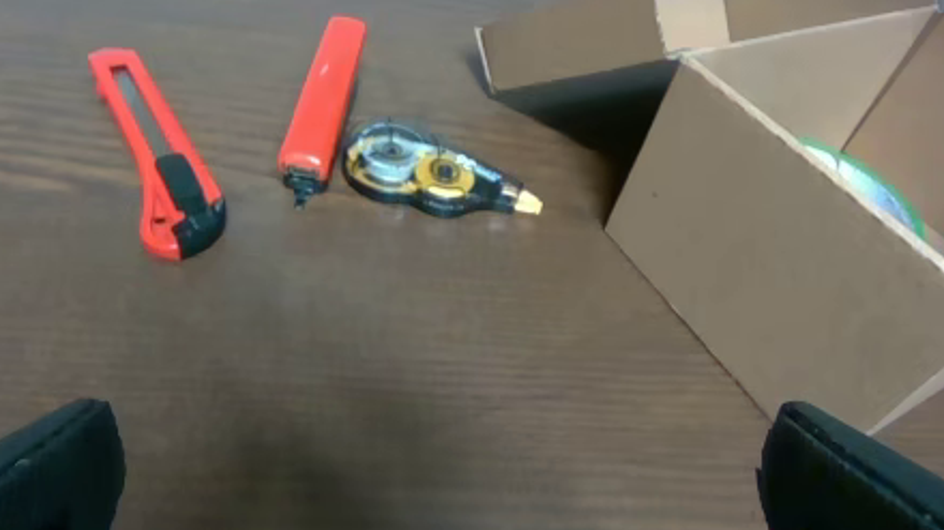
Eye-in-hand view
**How far should I advance the hand so its fingertips are level with the red marker?**
9.2 in

**Tell me the sideways offset of the correction tape dispenser relative to the end effector.**
0.2 in to the left

**Would you say the red box cutter is less than 4 in from the gripper's fingertips? Write 1 for yes and 0 for no.**
0

**Lateral offset direction of the red marker relative to the TCP: left or right?**
left

**How far should I advance the hand so its fingertips are level with the correction tape dispenser?**
8.9 in

